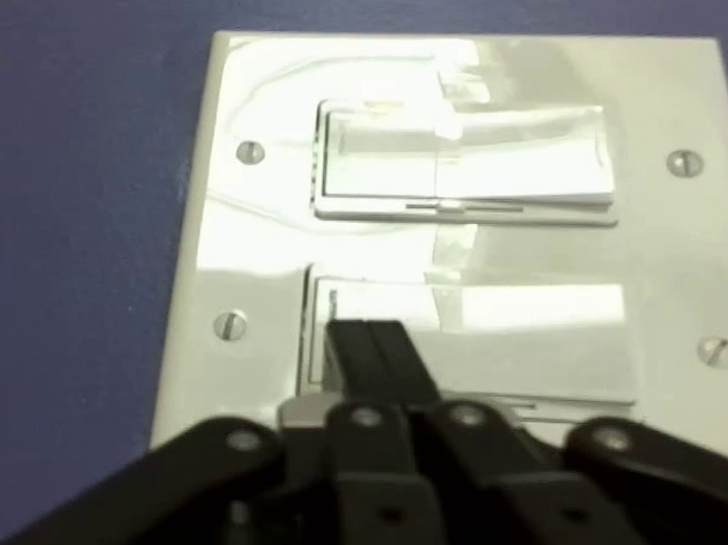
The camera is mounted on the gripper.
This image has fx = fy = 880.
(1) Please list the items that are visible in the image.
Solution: A white wall plate, two rocker switches, screws, a blue surface and a black gripper.
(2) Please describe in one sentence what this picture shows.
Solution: A black robotic gripper is positioned in front of a glossy white plate bearing two rocker switches, mounted on a blue surface.
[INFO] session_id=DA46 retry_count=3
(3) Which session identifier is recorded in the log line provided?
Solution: DA46
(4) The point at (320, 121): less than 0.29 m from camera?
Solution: yes
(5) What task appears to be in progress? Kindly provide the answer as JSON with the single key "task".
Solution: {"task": "pressing a rocker switch with the gripper"}
